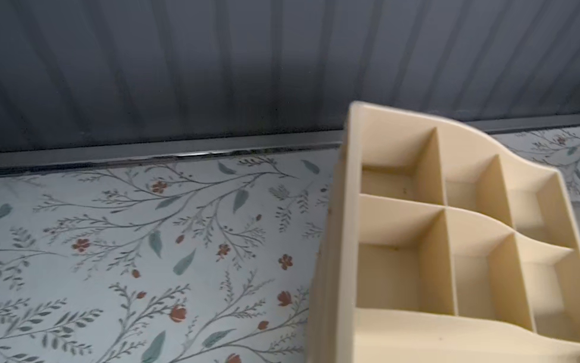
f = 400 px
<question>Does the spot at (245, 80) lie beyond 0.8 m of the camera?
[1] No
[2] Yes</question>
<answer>[1]</answer>
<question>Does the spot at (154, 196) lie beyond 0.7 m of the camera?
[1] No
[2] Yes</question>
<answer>[1]</answer>
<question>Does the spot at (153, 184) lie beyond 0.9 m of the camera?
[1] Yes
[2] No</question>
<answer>[2]</answer>
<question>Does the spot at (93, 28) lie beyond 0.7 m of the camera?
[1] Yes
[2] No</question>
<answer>[2]</answer>
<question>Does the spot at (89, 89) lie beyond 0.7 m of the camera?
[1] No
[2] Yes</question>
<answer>[1]</answer>
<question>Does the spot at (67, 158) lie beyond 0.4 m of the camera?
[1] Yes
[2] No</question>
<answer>[1]</answer>
